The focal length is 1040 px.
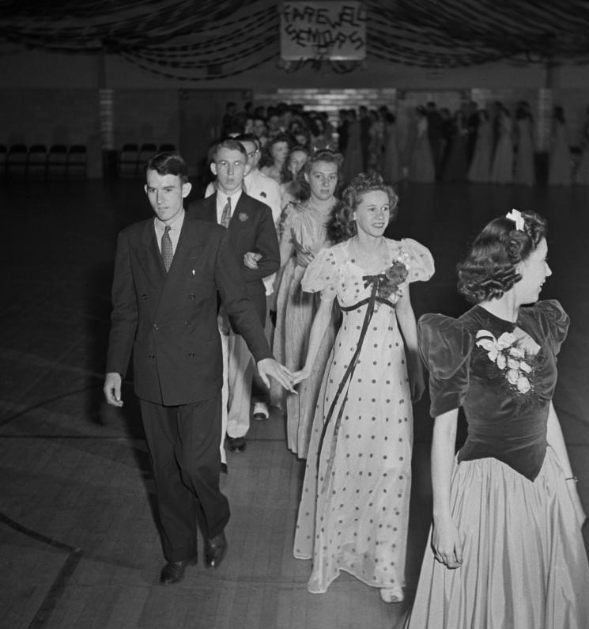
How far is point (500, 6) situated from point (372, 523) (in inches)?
491

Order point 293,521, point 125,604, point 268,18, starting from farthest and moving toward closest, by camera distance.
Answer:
point 268,18, point 293,521, point 125,604

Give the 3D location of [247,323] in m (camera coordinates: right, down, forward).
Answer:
(-0.17, 0.03, 3.84)

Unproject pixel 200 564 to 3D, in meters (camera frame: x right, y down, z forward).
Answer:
(-0.38, 1.00, 4.20)

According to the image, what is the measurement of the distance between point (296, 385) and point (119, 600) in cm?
161

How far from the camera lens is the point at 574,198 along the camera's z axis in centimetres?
1710

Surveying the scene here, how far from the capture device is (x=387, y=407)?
390cm

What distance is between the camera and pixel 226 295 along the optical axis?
3.87m

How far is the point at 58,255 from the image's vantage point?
1141cm

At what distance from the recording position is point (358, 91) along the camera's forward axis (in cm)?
2134

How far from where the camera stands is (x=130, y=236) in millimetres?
3905

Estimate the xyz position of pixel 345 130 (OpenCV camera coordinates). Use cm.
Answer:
(99, -355, 2007)

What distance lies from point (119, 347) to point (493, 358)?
64.1 inches

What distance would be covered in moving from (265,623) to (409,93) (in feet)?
61.5

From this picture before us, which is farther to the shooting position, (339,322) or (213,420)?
(339,322)

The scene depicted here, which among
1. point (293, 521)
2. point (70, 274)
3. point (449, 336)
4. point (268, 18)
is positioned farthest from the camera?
point (268, 18)

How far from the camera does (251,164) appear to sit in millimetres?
5799

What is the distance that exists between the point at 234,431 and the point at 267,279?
813mm

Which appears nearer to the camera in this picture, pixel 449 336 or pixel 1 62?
pixel 449 336

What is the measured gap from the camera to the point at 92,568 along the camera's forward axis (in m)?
4.17

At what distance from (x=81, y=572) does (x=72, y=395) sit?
2382 mm

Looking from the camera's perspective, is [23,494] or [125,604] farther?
[23,494]

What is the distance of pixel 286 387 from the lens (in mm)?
3716
